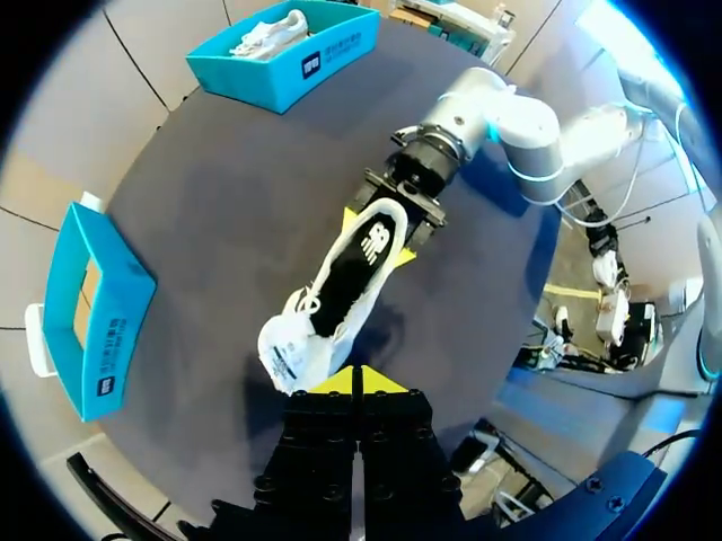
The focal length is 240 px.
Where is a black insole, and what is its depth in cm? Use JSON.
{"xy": [342, 290], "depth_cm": 27.3}
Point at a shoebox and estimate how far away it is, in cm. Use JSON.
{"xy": [264, 83], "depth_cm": 30.1}
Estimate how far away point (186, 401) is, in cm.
30.8
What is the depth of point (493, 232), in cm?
39.0
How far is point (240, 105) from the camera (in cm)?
37.9
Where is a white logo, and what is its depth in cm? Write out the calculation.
Pixel: (375, 242)
Edge pixels: (366, 256), (384, 227)
Size in pixels = sqrt((384 - 366)^2 + (256 - 227)^2) = 34 px
Actual size: about 4.8 cm
Depth = focal length * actual size / size in pixels = 240 * 4.8 / 34 = 33.9 cm
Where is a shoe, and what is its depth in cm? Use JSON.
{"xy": [314, 326], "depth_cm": 26.1}
